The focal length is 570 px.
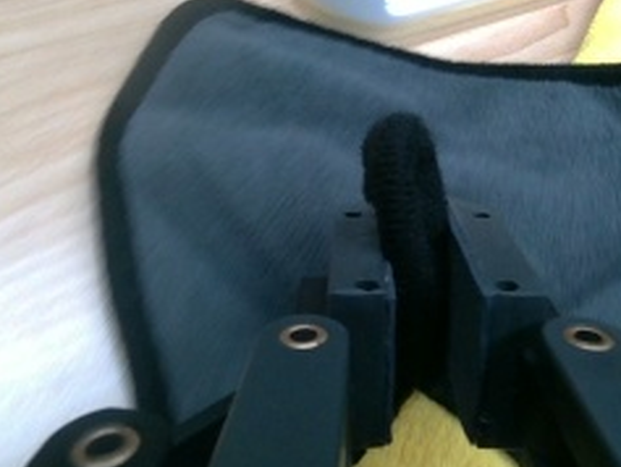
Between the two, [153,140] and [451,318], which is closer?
[451,318]

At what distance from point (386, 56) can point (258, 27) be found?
0.054 meters

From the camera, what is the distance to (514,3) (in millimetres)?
275

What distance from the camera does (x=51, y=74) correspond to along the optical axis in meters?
0.209

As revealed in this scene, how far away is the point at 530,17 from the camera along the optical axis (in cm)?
27.4

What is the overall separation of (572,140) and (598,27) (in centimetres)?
8.4

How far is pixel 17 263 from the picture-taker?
0.555ft

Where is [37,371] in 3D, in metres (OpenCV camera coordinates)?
(-0.070, 0.036, 0.154)

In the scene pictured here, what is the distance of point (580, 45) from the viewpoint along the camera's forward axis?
266mm

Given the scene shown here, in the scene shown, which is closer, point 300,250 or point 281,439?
point 281,439

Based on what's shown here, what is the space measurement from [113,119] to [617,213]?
181 millimetres

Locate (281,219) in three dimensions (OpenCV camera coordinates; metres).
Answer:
(-0.008, -0.005, 0.175)

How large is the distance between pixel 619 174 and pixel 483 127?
5.5cm

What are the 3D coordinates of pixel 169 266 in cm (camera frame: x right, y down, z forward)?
(-4.1, 0.9, 17.0)

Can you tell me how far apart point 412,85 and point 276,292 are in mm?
110

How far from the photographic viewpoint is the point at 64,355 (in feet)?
0.517

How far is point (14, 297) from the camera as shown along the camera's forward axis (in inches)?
6.45

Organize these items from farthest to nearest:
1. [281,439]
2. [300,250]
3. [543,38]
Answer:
[543,38]
[300,250]
[281,439]

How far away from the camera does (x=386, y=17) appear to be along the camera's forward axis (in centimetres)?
23.4

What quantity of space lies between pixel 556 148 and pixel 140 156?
15.2cm

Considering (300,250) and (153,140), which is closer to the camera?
(300,250)

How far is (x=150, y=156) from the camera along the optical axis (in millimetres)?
189

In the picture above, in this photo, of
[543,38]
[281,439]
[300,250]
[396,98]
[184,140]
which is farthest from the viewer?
[543,38]
